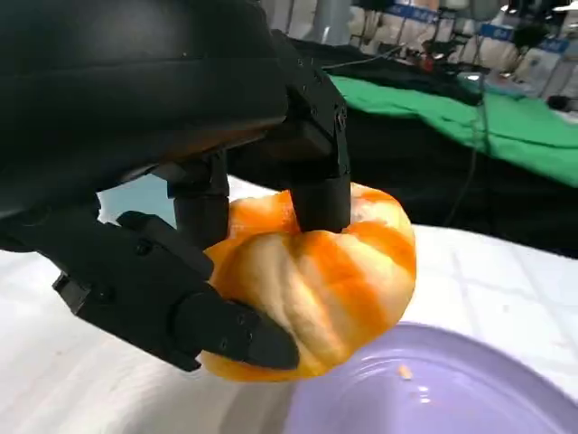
Prompt: Need depth of the bread at (x=321, y=276) from the camera.
Response: The bread at (x=321, y=276) appears at a camera distance of 0.12 meters.

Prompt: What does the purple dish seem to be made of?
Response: It looks like smooth plastic.

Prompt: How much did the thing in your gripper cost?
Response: I can't tell its price from a photo.

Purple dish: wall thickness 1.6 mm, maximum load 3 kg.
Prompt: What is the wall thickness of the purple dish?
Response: 1.6 mm

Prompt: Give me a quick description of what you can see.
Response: My black gripper is holding a rounded orange and cream item that looks like a bread roll, near a purple dish on a white surface. Behind it are black and green cloths, with a blurry, cluttered room further back.

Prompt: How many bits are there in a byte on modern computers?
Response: Eight bits

